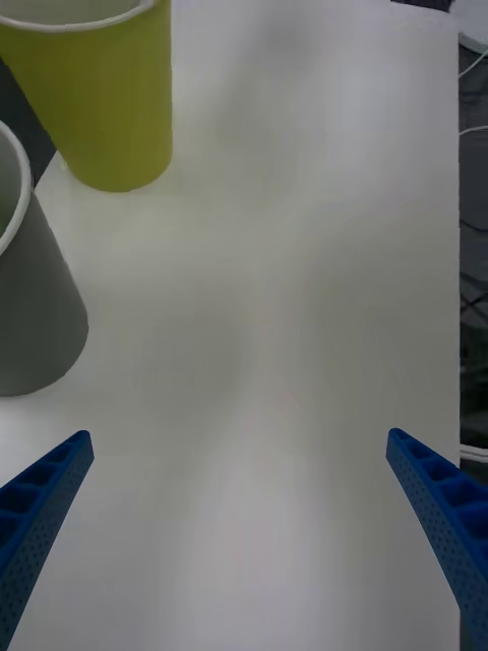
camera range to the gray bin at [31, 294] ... 31.8 centimeters
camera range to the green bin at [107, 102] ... 43.0 centimeters
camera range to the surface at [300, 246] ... 54.5 centimeters
